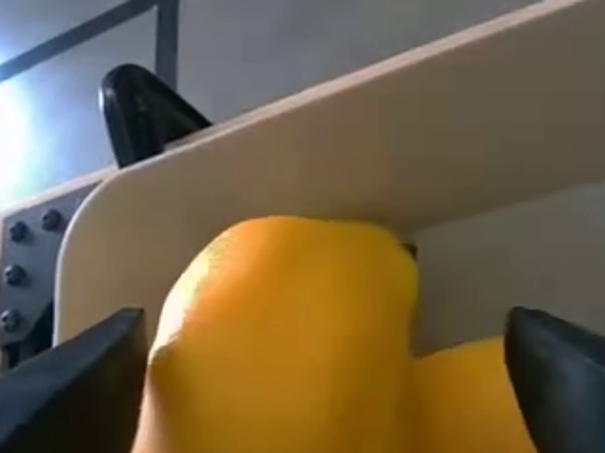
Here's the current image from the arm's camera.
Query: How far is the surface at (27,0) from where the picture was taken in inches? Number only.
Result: 71.4
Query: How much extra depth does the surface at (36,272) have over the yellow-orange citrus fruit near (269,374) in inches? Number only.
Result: 5.9
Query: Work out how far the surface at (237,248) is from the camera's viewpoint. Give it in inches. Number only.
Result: 5.0
